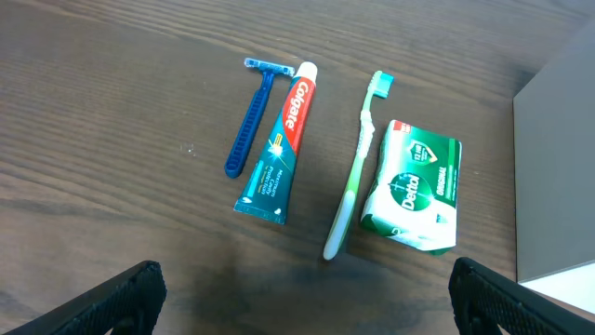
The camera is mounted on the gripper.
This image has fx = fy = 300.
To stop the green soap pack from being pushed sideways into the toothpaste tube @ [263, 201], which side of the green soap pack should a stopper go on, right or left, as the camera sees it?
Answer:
left
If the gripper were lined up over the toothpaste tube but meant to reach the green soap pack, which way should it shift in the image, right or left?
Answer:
right
